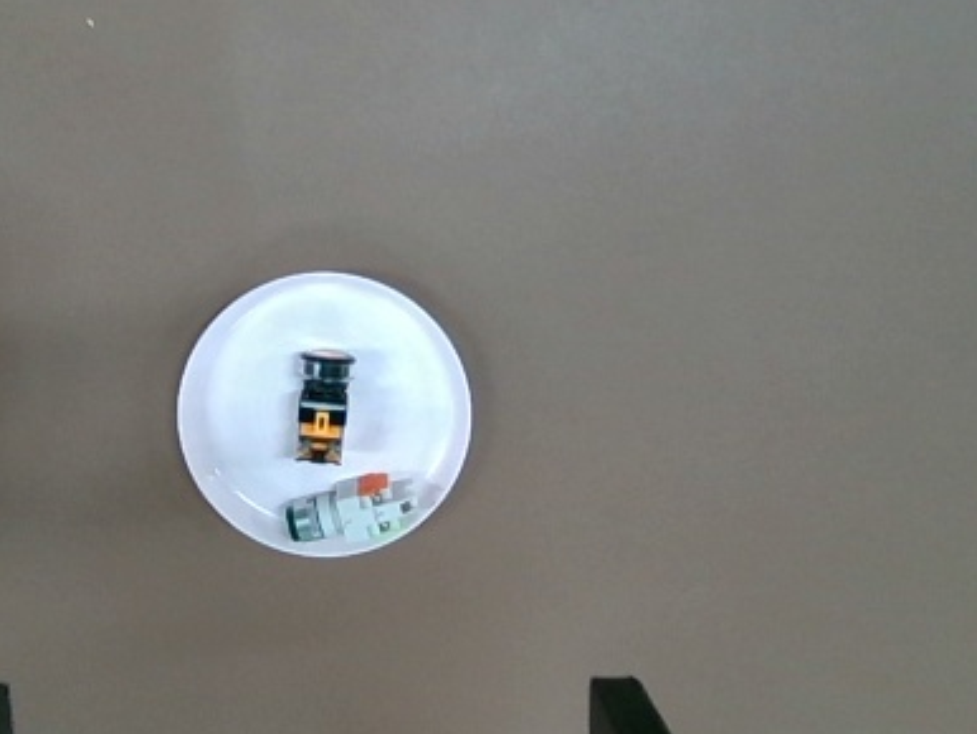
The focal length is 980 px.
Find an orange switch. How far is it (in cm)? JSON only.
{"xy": [322, 403], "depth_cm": 59.5}
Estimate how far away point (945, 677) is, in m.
0.66
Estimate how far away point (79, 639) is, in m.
0.66
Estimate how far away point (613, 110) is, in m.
0.59
